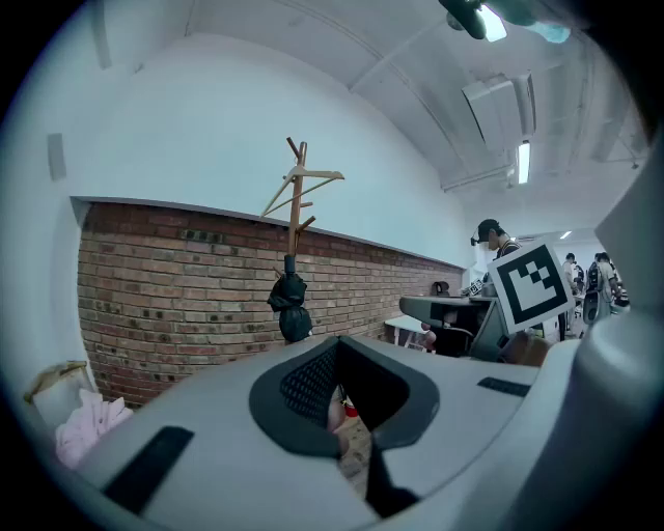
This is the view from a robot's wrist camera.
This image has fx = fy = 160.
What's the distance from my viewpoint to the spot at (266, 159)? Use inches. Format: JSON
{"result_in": 28.1}

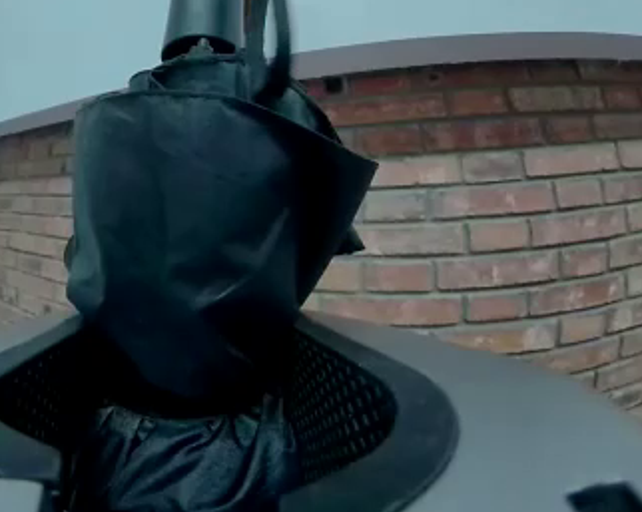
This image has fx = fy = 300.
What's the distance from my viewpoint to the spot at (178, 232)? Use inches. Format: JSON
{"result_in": 2.5}

